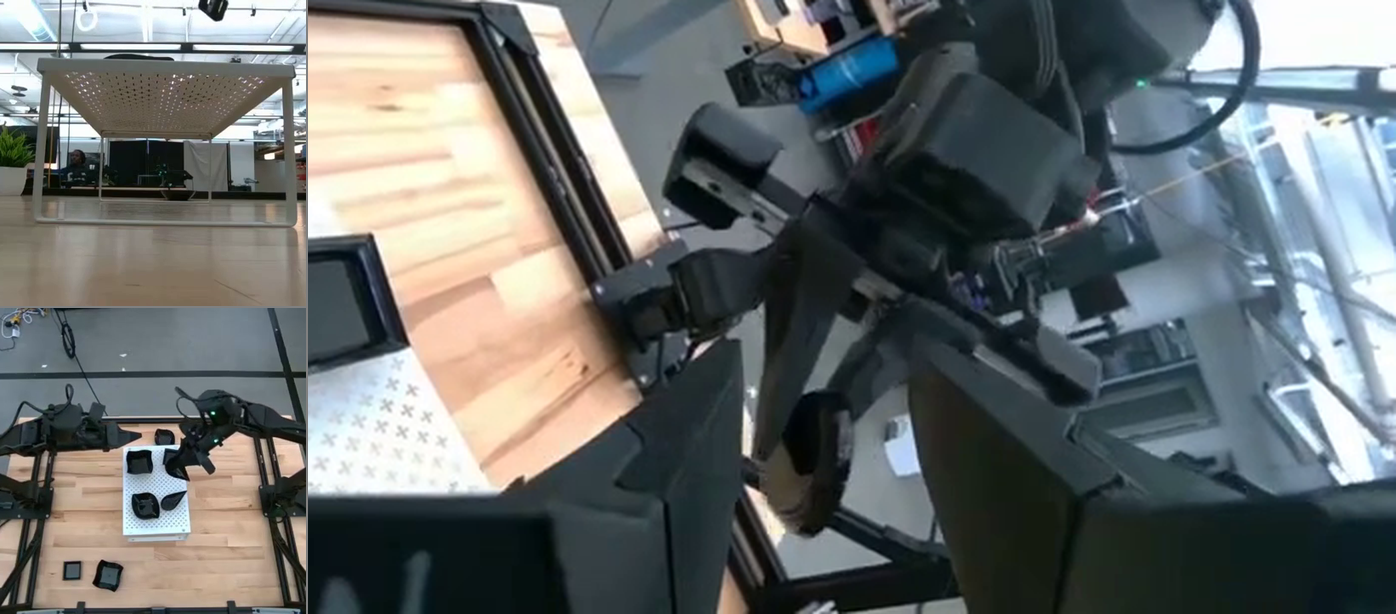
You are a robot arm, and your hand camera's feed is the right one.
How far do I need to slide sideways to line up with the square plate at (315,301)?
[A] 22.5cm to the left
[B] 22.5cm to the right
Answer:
A
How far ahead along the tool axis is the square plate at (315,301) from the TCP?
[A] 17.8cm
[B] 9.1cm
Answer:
A
